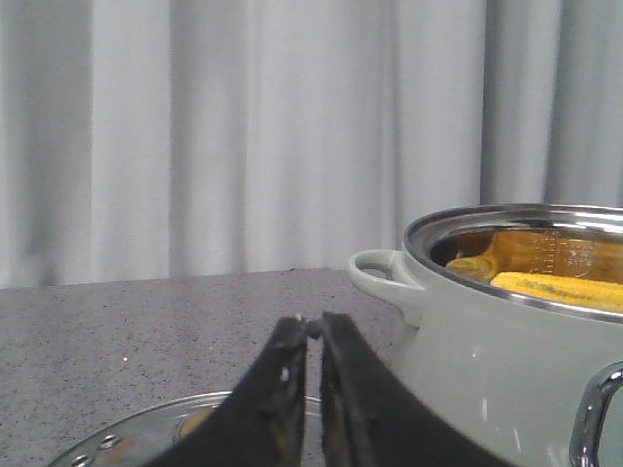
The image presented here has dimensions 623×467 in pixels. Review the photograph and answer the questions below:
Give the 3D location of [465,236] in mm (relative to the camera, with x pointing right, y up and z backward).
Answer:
(121, -3, -438)

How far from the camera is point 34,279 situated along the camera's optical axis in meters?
0.671

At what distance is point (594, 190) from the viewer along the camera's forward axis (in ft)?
2.531

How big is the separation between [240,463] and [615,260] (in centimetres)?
45.5

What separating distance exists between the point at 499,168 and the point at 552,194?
0.090 metres

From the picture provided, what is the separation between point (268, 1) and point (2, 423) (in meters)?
0.497

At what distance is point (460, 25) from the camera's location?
663 millimetres

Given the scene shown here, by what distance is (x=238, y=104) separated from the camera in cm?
67.4

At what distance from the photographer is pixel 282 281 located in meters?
0.685

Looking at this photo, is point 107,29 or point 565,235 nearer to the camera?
point 565,235

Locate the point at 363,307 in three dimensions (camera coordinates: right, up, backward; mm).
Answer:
(57, -81, -608)

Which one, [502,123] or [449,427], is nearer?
[449,427]

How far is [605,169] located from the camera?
762 millimetres

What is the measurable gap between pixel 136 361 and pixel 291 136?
1.060 ft

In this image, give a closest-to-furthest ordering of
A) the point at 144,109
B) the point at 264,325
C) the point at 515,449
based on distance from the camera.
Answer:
1. the point at 515,449
2. the point at 264,325
3. the point at 144,109

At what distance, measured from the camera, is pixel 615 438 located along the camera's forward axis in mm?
258

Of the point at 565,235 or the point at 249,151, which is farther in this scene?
the point at 249,151

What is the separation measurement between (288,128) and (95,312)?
0.993 ft

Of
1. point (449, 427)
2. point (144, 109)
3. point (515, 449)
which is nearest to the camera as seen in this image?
point (449, 427)

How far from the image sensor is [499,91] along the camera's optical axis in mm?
722

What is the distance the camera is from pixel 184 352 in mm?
507

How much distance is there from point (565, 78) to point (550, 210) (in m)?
0.355

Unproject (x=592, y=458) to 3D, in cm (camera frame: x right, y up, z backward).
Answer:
(13.1, -10.5, -26.2)
